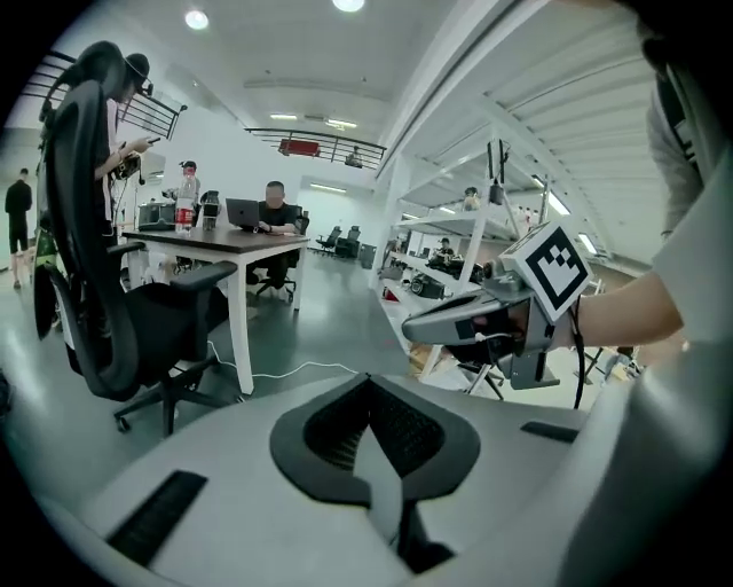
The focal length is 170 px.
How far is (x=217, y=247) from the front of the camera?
1.637ft

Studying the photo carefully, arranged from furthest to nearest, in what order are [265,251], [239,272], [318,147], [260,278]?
[318,147] → [260,278] → [265,251] → [239,272]

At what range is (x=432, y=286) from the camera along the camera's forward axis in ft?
6.412

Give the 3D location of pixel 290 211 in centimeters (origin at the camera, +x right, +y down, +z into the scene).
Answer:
(-80.5, -84.1, 165.0)

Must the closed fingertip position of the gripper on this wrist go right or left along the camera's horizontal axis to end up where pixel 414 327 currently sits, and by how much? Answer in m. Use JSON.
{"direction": "right", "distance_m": 0.037}

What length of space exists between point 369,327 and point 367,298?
0.885 m

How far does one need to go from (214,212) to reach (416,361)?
1.833 meters

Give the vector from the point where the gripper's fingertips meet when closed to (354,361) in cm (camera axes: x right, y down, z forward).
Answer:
(-9.7, 47.3, 111.7)

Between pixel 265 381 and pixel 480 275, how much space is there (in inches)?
61.88

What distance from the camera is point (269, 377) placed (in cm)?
88.3

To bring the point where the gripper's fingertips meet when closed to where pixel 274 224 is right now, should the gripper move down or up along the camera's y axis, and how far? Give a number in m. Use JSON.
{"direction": "up", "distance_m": 0.736}

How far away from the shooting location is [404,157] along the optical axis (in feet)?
8.014

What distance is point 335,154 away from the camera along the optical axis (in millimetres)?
4426

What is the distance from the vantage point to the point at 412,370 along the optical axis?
124.1 cm

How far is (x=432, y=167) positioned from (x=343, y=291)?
3041 millimetres

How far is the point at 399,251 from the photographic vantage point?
258.9 centimetres

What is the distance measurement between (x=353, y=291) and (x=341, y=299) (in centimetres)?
47.1

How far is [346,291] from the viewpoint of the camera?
2.706 meters

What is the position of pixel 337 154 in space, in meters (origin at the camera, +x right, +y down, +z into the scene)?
(-0.890, -4.180, 4.434)

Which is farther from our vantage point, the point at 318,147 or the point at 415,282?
the point at 318,147

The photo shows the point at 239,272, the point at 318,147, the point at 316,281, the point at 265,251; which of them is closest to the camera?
the point at 239,272

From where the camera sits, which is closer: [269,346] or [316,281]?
[269,346]

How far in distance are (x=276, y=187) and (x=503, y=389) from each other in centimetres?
306.6

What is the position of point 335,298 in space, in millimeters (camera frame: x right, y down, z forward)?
(-431, 107, 2338)

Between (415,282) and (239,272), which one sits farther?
(415,282)

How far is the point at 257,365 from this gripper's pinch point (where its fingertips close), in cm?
116.7

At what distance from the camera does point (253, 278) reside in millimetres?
1745
